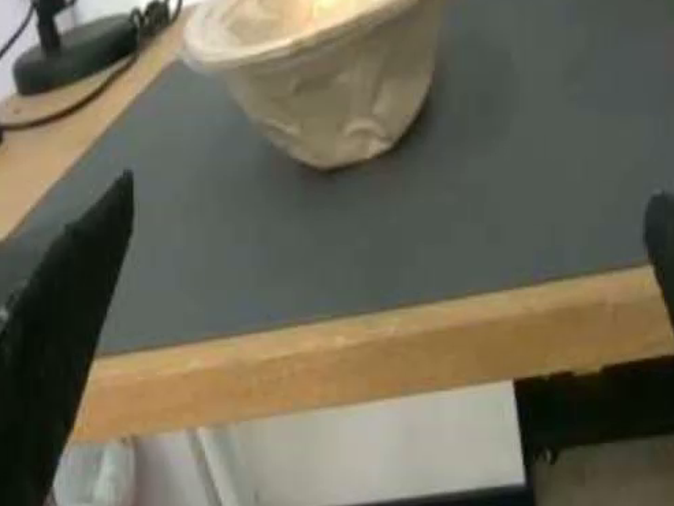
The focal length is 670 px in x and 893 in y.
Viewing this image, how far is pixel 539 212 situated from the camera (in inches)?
11.10

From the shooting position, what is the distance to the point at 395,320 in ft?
0.851

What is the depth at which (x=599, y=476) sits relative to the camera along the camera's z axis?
1.198m

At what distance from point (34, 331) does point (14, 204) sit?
416 millimetres

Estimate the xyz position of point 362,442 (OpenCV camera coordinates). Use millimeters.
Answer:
(45, 245, 1171)

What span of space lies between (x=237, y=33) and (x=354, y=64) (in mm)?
117

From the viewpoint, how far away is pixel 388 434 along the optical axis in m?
1.154

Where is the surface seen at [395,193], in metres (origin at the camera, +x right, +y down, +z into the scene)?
(0.029, -0.022, 0.328)

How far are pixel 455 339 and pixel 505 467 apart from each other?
3.135 feet

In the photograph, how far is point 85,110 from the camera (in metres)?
0.604

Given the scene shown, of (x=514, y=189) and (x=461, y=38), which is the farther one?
(x=461, y=38)

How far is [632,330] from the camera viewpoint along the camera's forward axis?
0.239 meters

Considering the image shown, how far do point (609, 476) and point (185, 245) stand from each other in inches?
41.54

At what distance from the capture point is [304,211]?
34.3 cm

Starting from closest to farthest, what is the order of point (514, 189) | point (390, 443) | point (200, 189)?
point (514, 189), point (200, 189), point (390, 443)

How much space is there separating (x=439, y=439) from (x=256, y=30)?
32.89 inches

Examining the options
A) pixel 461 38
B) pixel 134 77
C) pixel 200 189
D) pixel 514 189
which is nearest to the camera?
pixel 514 189

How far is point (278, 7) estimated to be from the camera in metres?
0.423

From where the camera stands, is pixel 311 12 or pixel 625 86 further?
pixel 311 12

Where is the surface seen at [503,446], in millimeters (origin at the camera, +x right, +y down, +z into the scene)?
(278, 241, 1125)

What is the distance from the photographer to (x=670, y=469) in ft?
3.832

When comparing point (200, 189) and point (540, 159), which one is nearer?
point (540, 159)

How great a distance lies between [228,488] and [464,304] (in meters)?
0.998
